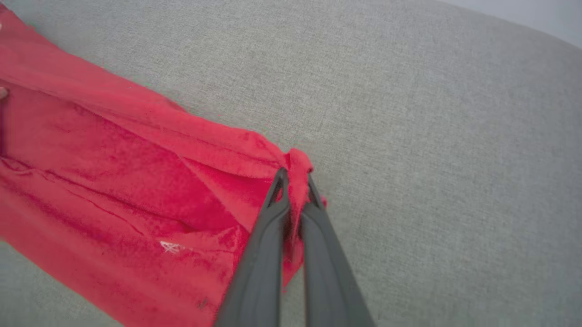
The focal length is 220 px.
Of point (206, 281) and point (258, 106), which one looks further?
point (258, 106)

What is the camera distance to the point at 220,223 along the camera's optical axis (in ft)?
0.517

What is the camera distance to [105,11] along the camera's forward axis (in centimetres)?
25.2

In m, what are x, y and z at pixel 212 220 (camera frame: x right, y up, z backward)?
(-0.056, -0.043, -0.159)

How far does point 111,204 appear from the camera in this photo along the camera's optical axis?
167mm

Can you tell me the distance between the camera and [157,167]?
17.7 centimetres

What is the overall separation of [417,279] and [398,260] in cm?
1.8

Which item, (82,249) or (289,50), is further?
(289,50)

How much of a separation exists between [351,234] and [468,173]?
0.108m

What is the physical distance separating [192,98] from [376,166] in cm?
16.8

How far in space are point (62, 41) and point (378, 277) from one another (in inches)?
15.38

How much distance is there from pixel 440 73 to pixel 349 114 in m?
0.107

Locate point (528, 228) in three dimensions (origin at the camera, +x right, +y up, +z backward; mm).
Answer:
(182, -52, -159)

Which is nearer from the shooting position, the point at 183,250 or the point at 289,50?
the point at 183,250

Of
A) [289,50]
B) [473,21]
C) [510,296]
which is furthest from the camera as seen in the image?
[473,21]

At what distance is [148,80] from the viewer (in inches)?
8.11

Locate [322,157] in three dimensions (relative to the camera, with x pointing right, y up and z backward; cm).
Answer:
(2.6, 0.3, -17.6)

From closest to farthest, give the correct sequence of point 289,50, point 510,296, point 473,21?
point 510,296 → point 289,50 → point 473,21

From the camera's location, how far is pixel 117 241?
6.16 inches

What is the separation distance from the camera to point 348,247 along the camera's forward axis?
15.5cm

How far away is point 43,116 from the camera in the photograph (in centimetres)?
19.5

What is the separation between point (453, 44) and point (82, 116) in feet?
1.222

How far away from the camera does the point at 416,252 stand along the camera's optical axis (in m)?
0.153
